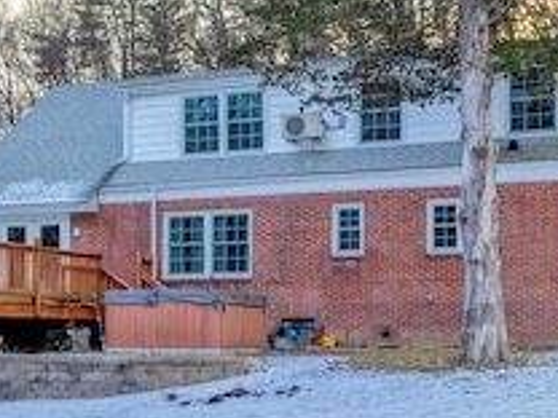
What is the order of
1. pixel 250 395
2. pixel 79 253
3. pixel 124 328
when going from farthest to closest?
pixel 79 253 → pixel 124 328 → pixel 250 395

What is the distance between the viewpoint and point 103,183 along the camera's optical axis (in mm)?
19201

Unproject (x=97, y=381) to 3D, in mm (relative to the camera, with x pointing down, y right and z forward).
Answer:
(2129, -2232, 12522)

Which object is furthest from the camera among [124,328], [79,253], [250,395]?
[79,253]

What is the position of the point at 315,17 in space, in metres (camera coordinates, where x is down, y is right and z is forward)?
(-2.39, 0.44, 13.19)

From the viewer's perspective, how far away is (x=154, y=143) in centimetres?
1983

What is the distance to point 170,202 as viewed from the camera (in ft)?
61.5

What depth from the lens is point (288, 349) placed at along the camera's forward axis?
16.3m

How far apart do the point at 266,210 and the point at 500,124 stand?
415cm

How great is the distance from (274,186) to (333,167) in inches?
42.1

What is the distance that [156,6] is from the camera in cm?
3515

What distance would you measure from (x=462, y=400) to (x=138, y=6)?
27.7 meters

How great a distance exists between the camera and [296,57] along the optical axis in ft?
47.9

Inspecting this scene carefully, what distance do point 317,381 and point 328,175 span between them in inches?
247

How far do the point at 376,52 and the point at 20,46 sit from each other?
2517cm

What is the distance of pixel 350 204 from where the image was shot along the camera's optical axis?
17507 millimetres

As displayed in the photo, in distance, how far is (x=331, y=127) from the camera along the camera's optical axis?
60.3 ft

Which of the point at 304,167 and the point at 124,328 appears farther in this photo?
the point at 304,167

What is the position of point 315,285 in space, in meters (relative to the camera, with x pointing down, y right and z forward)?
(1.31, 0.60, 17.59)

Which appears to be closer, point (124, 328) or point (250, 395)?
point (250, 395)

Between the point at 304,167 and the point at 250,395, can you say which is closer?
the point at 250,395

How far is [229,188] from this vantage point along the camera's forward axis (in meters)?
18.2

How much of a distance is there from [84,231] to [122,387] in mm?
7414
